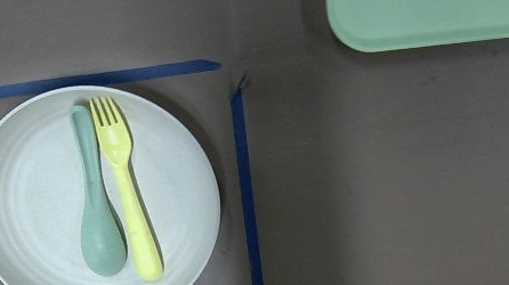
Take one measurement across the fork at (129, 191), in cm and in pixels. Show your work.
Actual size ≈ 16.3 cm
Edge pixels: (102, 97), (155, 279)
Size in the image = √((155 − 102)² + (279 − 97)²) = 190 px
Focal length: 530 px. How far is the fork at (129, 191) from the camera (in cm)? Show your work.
Depth = focal length × actual size / size in the image = 530 × 16.3 / 190 = 45.5 cm
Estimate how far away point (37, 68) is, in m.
0.433
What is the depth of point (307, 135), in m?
0.451
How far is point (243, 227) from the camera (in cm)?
47.2
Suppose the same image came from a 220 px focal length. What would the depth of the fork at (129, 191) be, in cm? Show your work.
Depth = focal length × actual size / size in the image = 220 × 16.3 / 190 = 18.9 cm
